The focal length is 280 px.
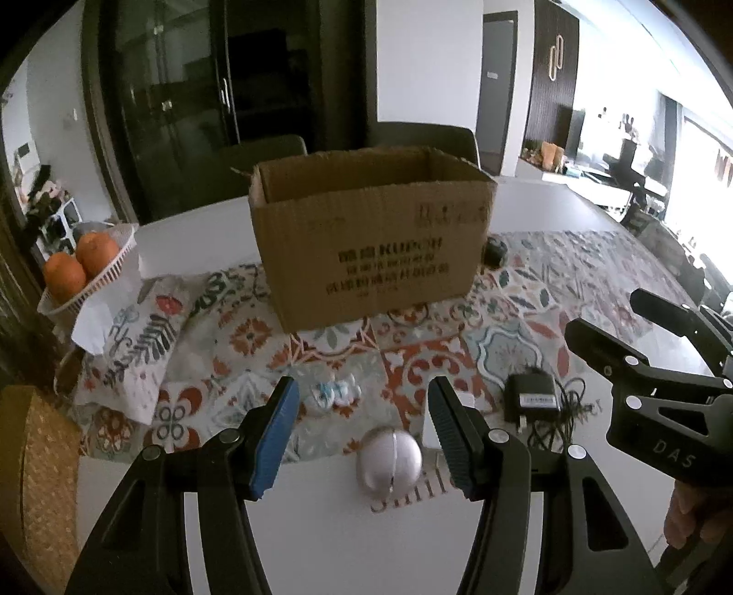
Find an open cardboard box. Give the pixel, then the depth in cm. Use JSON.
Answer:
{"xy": [371, 238], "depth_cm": 24.2}

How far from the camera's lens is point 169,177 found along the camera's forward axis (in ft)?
3.99

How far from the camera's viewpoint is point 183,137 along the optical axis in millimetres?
1081

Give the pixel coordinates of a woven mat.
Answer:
(41, 476)

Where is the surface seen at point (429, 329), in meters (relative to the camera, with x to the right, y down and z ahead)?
(0.073, 0.020, 0.309)

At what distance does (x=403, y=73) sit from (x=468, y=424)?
1554 millimetres

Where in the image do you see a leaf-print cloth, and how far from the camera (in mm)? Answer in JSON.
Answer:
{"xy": [137, 333], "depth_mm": 232}

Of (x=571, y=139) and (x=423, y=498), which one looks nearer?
(x=423, y=498)

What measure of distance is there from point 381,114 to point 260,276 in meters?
1.26

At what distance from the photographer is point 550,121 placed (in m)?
1.89

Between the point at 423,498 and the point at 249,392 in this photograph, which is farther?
the point at 249,392

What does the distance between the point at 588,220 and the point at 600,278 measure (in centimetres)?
29.6

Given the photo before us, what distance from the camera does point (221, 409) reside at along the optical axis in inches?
9.52

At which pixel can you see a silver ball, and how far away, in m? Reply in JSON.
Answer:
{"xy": [388, 460], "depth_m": 0.187}

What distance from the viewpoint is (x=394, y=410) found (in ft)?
0.81

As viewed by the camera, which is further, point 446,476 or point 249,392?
point 249,392

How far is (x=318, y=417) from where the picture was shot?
0.24 m

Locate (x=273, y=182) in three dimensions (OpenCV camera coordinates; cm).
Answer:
(-11.1, -15.8, 30.8)

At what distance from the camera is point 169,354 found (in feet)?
0.85

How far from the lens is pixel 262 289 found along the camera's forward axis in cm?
36.0

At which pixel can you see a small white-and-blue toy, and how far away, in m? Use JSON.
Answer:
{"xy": [334, 393], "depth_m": 0.237}

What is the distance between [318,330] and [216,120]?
146.7 centimetres
